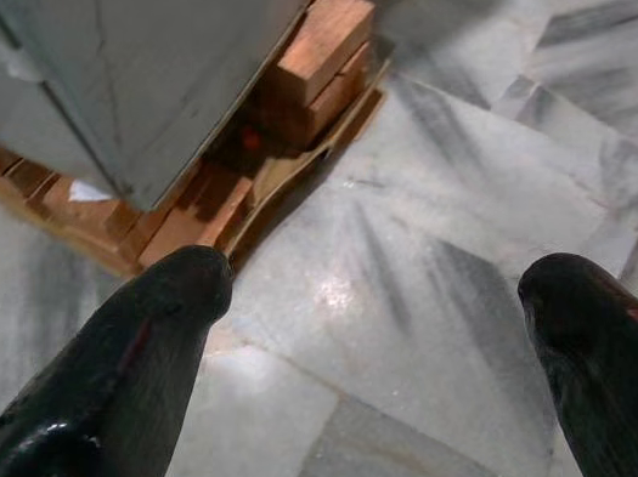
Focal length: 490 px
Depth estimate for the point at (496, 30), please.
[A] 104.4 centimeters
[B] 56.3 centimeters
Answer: A
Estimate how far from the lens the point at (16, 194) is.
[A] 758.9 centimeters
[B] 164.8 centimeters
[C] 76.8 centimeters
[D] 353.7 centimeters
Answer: C
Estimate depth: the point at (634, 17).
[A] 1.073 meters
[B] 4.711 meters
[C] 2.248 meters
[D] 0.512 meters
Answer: A
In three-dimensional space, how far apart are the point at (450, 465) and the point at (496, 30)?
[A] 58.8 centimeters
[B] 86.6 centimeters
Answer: B
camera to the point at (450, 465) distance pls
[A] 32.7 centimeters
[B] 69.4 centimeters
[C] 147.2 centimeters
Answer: B
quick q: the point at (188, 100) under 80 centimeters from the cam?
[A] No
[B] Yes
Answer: B
